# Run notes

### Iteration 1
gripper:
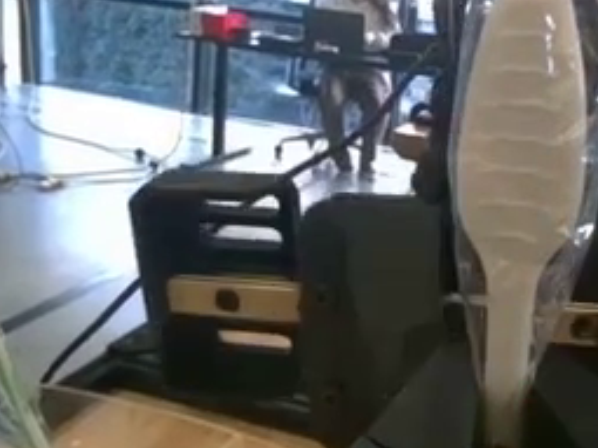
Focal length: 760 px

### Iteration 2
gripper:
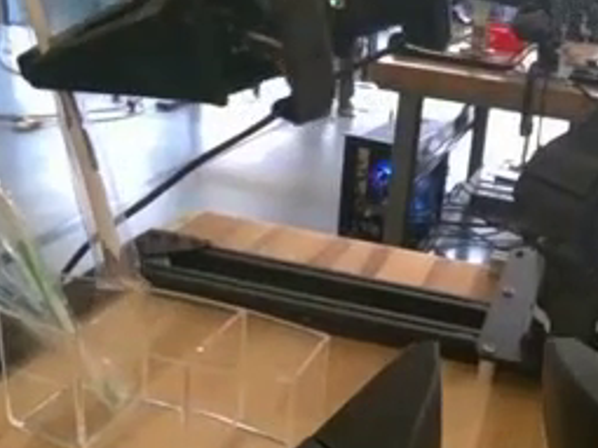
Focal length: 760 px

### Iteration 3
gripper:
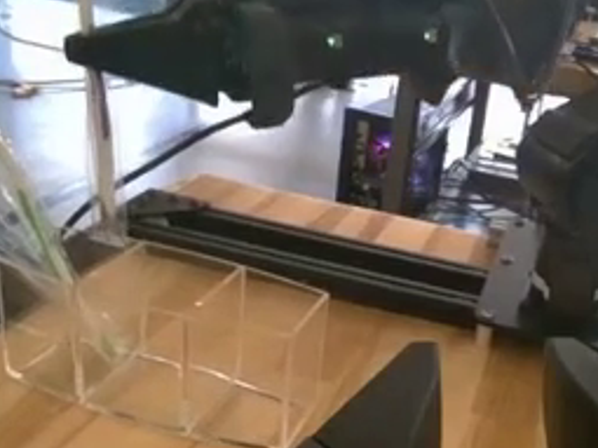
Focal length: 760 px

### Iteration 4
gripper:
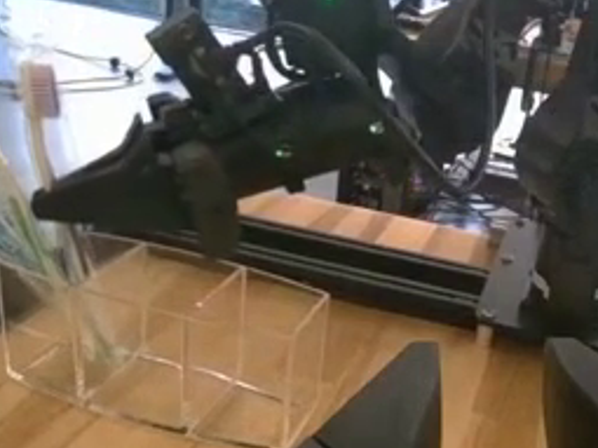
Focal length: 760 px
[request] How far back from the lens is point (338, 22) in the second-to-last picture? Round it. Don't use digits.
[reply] Forty-two centimetres.
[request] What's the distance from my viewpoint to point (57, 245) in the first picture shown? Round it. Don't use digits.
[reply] Three hundred twenty-nine centimetres.
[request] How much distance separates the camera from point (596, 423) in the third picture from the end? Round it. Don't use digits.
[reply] Eight centimetres.
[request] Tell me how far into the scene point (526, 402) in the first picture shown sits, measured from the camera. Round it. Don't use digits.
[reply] Nine centimetres.
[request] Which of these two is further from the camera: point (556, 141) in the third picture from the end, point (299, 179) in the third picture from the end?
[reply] Point (299, 179) in the third picture from the end.
